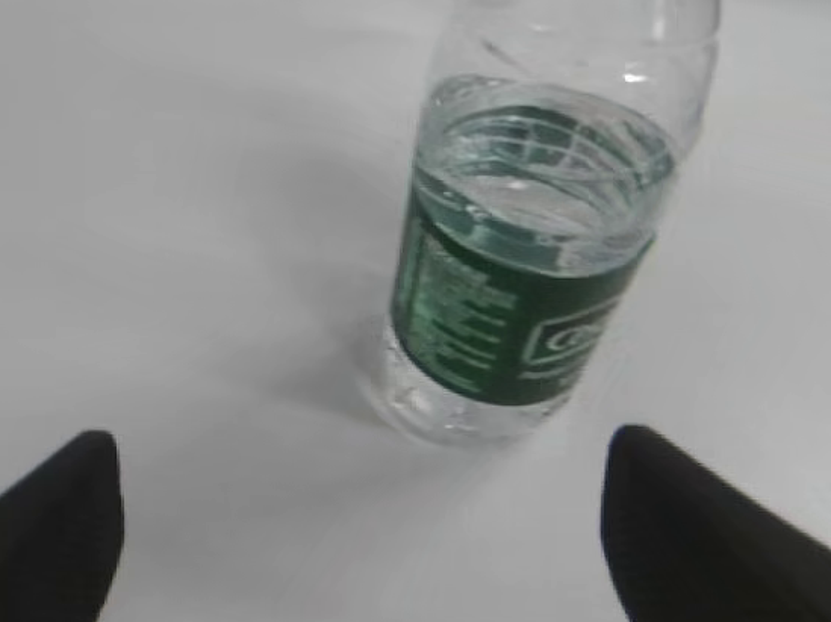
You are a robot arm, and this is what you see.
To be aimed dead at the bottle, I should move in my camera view up.
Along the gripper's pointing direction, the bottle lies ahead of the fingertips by 29.0 cm.
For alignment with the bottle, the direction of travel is right.
